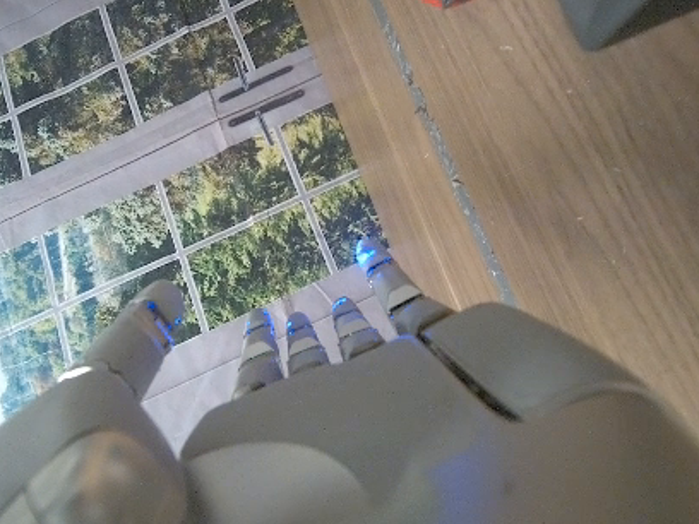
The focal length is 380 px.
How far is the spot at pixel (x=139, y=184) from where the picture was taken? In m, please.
Its depth is about 0.546 m.
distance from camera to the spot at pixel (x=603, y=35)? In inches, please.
Looks like 3.4 in.
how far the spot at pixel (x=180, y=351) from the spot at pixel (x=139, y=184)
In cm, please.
Estimated: 24.5 cm.
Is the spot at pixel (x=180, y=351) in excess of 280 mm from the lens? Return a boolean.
True
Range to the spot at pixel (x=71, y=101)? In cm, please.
Roughly 57.1 cm.
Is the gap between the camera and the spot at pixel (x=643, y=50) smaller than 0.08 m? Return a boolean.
False
